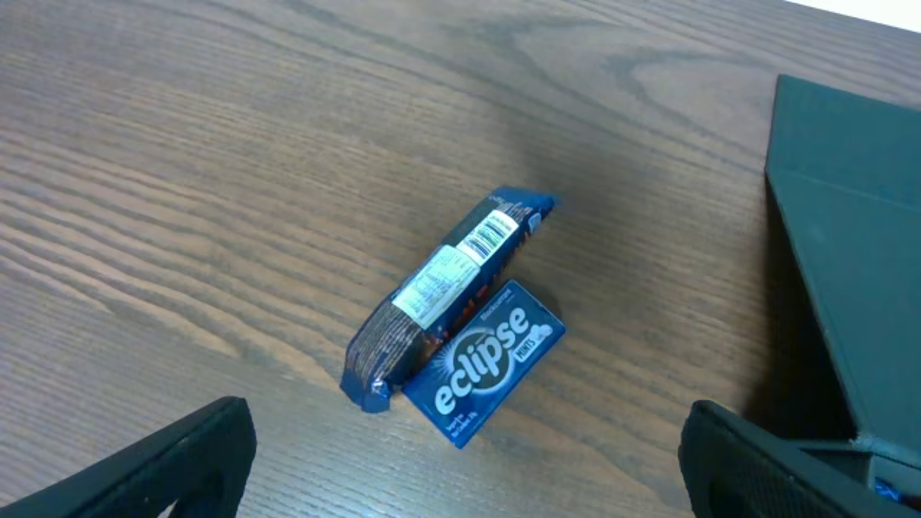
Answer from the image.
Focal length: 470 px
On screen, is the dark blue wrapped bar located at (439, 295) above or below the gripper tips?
Above
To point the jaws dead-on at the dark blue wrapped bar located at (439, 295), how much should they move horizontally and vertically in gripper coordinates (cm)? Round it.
Left 1 cm, down 4 cm
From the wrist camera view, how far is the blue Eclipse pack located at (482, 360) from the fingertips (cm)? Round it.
12 cm
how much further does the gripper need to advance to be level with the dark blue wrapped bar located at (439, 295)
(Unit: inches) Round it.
5 in
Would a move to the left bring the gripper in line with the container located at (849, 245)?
No
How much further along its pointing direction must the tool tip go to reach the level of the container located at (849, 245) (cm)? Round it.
15 cm
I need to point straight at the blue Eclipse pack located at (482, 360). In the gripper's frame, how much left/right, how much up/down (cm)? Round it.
Right 1 cm, down 7 cm
